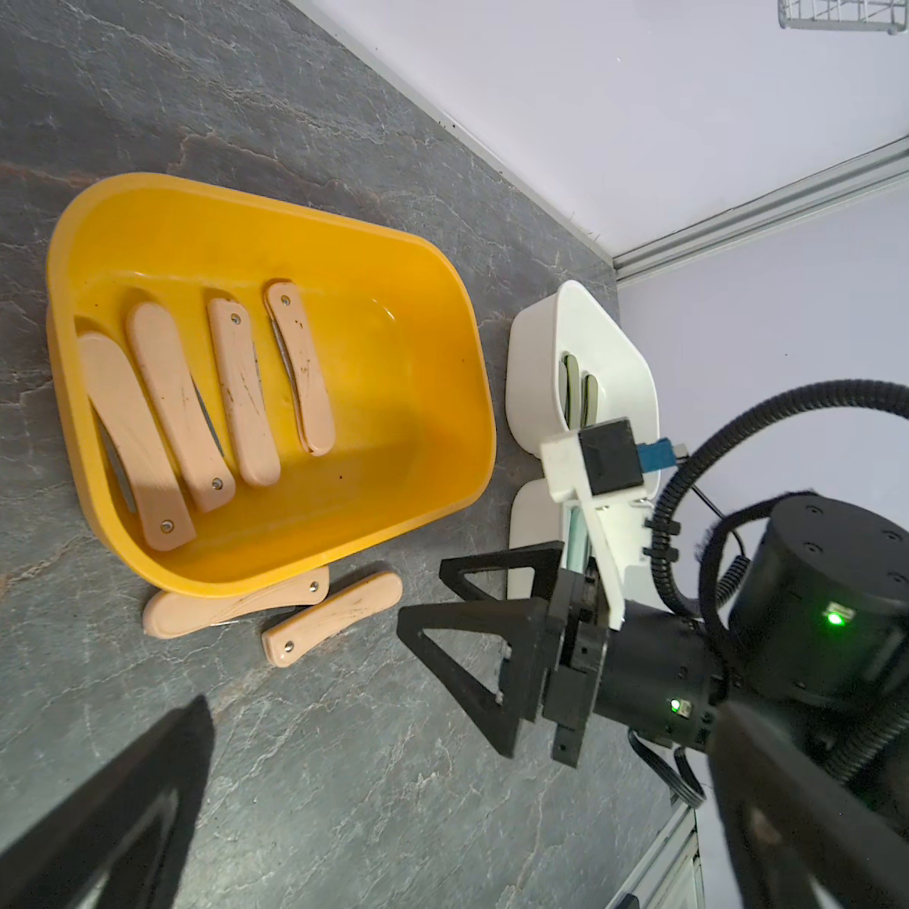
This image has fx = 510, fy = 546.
Question: State whether the yellow tub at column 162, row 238 appears left or right of the gripper. Tell me briefly.
Answer: The yellow tub? left.

Question: Does the TCP fall short of the yellow tub after 30 centimetres along its heading? (yes/no)
Answer: no

Question: To have my jaws aim straight at the yellow tub, which way in my camera view: up or down? Tell me briefly.
Answer: Up, in the image.

